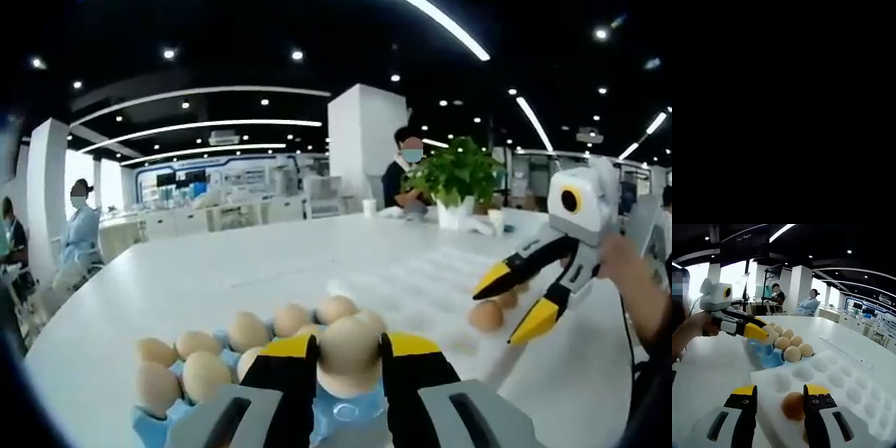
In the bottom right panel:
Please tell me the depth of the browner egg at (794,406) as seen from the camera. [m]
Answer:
Roughly 0.10m.
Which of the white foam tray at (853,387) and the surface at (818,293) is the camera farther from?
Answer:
That would be the surface at (818,293).
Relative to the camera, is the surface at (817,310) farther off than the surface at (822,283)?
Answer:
No.
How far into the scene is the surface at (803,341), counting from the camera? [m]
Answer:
Around 0.40m.
